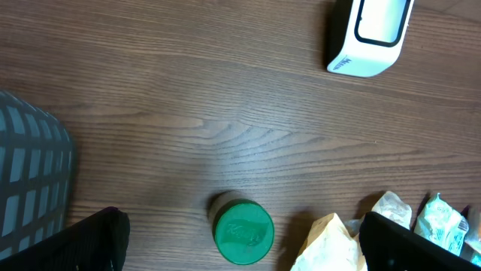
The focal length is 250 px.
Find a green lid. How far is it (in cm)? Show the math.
Position in the image: (244, 226)
Edges: (223, 255), (266, 211)
Apparent size = √((266 − 223)² + (255 − 211)²) = 62 px
True size ≈ 6.3 cm
Distance from the camera = focal length × true size / apparent size = 250 × 6.3 / 62 = 25.4 cm
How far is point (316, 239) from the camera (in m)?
0.301
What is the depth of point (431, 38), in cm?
43.2
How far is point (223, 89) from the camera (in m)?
0.352
